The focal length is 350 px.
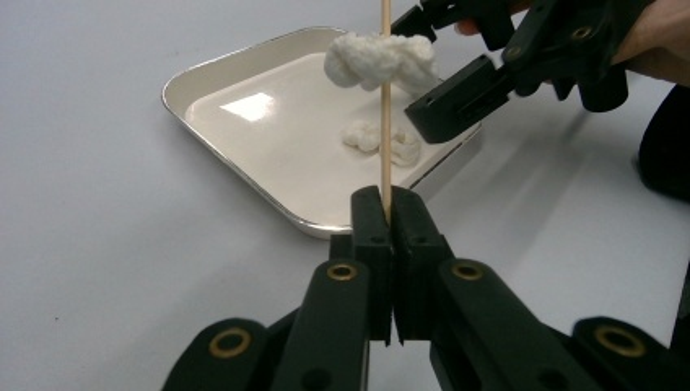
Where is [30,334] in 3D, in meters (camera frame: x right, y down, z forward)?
(-0.110, 0.049, 0.123)

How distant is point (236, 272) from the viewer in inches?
5.82

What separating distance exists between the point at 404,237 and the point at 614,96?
209 mm

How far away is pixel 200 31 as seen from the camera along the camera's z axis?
27.9 cm

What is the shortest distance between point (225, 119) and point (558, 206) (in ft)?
0.651

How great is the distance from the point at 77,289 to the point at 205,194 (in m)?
0.064

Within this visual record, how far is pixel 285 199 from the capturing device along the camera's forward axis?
0.575 ft

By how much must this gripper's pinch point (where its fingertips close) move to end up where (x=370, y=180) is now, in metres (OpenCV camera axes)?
(0.004, -0.015, 0.078)

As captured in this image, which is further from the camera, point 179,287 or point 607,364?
point 179,287

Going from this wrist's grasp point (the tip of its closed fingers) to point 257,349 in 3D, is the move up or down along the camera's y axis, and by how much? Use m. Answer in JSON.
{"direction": "down", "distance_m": 0.018}

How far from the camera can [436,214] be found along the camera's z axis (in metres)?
0.183

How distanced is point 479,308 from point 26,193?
7.81 inches

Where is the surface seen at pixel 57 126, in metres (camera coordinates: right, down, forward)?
(-0.157, -0.038, 0.192)

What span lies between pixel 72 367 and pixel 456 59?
316 millimetres

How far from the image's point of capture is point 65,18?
268 mm

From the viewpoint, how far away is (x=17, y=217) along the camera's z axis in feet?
0.499

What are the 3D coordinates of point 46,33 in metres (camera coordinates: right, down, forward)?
(-0.213, -0.116, 0.251)

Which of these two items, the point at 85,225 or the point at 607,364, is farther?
the point at 85,225

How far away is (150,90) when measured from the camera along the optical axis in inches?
8.75

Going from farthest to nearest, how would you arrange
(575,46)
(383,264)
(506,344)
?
(575,46) > (383,264) > (506,344)

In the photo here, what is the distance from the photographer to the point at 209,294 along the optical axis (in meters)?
0.140

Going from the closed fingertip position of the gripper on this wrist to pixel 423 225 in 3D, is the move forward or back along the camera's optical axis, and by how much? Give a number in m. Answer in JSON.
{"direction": "back", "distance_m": 0.030}

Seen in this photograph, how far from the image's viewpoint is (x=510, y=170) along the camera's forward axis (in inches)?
8.36

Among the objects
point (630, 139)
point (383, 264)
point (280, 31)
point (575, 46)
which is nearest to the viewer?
point (383, 264)

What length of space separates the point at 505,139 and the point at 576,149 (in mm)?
51

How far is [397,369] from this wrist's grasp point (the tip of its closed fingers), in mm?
61

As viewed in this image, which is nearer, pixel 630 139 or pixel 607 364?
pixel 607 364
